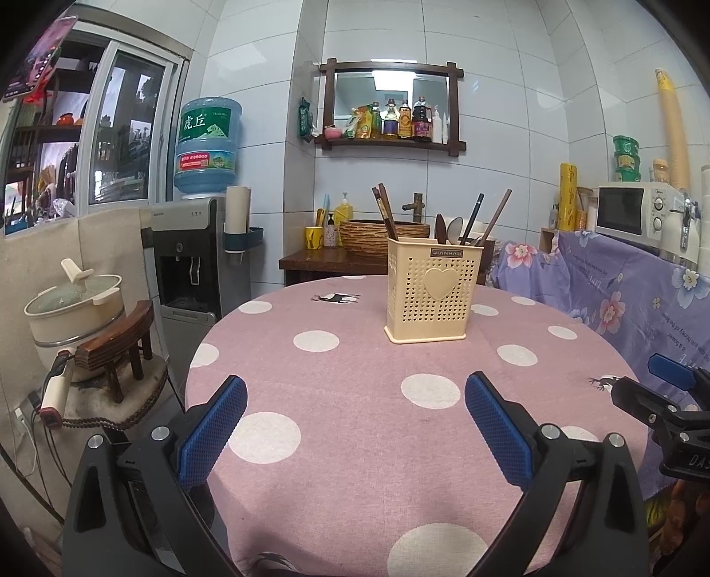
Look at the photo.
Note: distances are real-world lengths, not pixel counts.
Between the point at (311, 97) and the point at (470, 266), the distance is 129.3 cm.
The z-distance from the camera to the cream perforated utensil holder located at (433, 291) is 39.5 cm.
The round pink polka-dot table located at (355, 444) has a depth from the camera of 22.5 cm.
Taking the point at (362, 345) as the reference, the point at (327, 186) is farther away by 95.5 cm.
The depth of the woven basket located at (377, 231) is 98.5 cm.
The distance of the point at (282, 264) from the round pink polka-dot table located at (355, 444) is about 90.3 cm.
